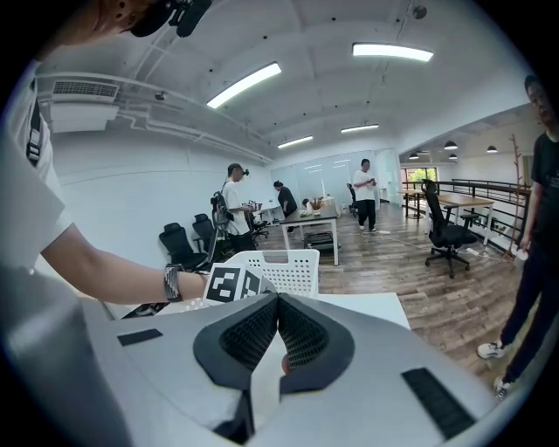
sensor-to-pixel (355, 264) distance: 1.76 meters
sensor-to-pixel (334, 126) distance: 3.95 meters
sensor-to-basket near (292, 269) distance: 0.38 meters
sensor-to-pixel (362, 224) distance: 2.96 meters
sensor-to-pixel (186, 223) distance: 2.28 meters
